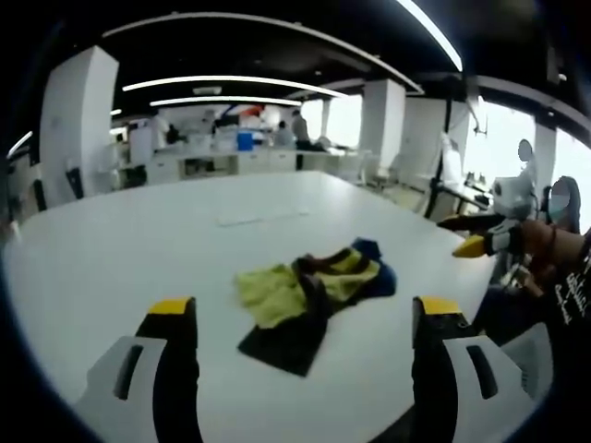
Relative to the camera, the surface at (305, 56) is deeper than the surface at (214, 198) by 233.3 cm.
The surface at (385, 376) lies at a distance from the surface at (214, 198) of about 75.9 cm.
The real-world distance between the surface at (355, 76) and the surface at (305, 56) is approximately 155.2 cm.
The surface at (355, 76) sits 389.9 cm from the camera.
